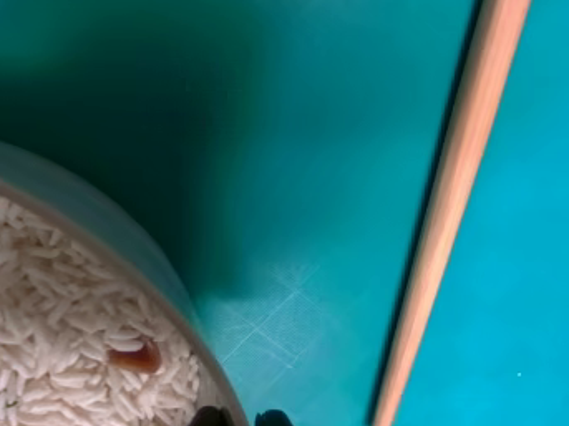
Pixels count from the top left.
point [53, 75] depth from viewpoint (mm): 97
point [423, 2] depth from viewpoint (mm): 102
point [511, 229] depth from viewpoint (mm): 121
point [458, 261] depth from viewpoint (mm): 122
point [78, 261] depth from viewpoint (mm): 96
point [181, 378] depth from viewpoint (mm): 103
